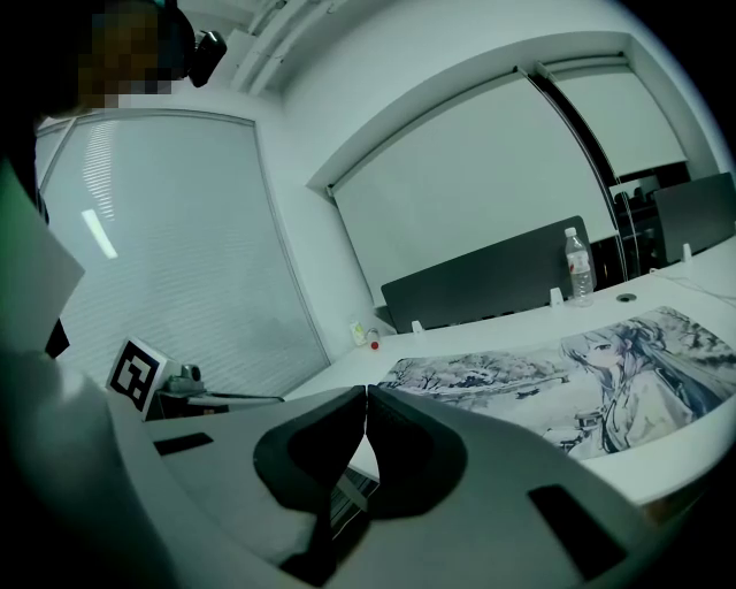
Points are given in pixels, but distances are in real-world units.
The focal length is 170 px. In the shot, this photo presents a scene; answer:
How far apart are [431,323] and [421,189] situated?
2.012 feet

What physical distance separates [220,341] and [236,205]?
1.949 ft

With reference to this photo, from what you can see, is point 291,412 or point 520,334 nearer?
point 291,412

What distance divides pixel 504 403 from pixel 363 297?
876 mm

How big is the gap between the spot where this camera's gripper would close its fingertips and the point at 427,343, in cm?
54.8

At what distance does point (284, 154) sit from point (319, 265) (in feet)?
2.49

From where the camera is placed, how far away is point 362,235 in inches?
37.83

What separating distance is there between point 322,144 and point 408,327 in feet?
3.52

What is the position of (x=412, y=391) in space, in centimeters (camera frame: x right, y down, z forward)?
(10.4, 21.8, 37.0)

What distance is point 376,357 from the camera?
0.65 metres

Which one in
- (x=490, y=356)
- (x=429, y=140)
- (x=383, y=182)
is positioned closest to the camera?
(x=490, y=356)

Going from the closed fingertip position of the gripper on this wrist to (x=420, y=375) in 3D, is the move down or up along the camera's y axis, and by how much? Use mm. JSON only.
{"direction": "down", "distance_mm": 150}

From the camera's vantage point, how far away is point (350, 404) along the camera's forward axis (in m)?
0.09

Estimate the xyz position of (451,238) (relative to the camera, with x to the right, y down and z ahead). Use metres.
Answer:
(0.370, -0.263, 0.703)

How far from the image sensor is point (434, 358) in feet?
1.56

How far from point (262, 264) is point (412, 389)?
0.73m

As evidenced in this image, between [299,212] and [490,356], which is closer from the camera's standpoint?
[490,356]

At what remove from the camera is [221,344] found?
496 mm

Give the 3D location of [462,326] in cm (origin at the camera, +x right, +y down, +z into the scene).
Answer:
(36.1, 10.6, 60.7)

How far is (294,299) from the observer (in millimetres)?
754

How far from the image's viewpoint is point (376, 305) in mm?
1029

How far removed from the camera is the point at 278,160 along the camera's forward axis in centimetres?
79.4

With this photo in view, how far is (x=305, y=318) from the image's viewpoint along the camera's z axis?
767mm

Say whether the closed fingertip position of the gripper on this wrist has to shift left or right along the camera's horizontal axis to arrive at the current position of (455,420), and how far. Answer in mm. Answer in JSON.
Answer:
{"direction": "right", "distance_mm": 44}

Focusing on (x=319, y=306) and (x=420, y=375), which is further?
(x=319, y=306)

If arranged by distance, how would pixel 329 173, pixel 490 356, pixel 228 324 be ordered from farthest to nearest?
pixel 329 173, pixel 228 324, pixel 490 356

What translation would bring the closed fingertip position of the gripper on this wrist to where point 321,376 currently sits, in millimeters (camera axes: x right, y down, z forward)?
(-178, 263, 546)
